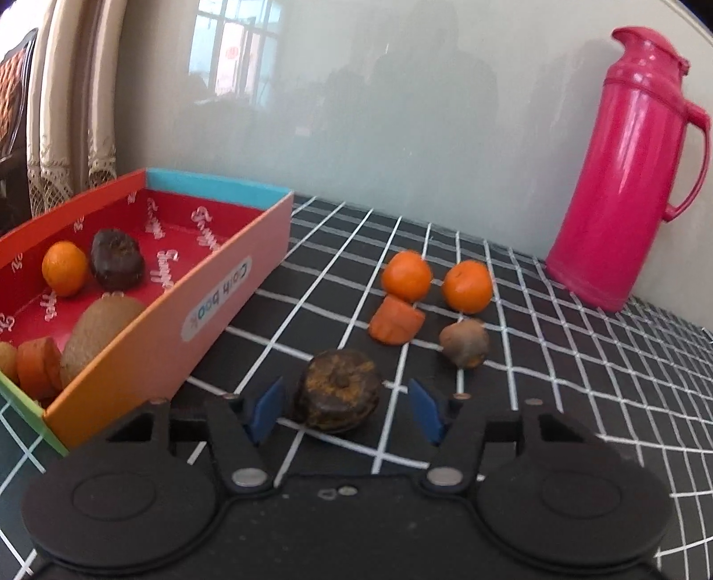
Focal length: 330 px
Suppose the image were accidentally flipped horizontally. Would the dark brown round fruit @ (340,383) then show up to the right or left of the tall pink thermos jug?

right

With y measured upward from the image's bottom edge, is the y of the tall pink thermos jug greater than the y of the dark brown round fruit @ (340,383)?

yes

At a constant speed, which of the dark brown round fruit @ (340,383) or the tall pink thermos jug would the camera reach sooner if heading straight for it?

the dark brown round fruit

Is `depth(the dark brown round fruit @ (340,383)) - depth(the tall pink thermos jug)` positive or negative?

negative

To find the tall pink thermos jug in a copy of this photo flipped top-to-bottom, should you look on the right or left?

right

